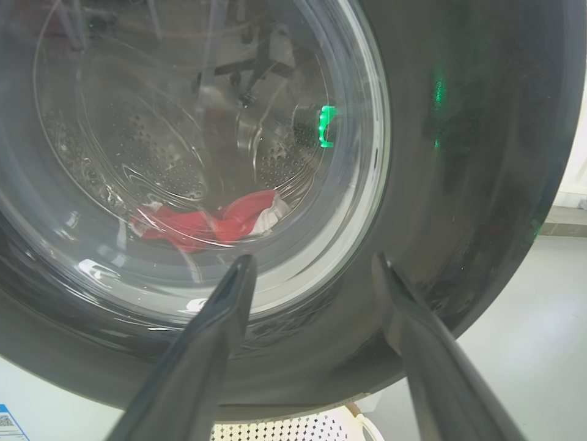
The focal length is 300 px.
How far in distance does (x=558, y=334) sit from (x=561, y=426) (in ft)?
1.106

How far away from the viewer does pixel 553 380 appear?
610 mm

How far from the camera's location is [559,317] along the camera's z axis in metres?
0.819

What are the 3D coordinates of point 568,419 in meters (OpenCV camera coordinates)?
(0.560, 0.405, 0.519)

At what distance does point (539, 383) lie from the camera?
598 millimetres

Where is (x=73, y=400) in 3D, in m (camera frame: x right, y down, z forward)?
(-0.267, 0.219, 0.356)

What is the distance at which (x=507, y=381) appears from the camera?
0.599 meters

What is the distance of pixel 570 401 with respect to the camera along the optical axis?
22.00 inches

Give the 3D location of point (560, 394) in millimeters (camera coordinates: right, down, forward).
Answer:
(589, 384, 573)

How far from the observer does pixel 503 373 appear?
61.8 cm

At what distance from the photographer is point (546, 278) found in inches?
39.62

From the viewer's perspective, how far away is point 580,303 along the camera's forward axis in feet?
2.919

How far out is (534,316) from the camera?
814mm

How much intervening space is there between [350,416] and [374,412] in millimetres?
179
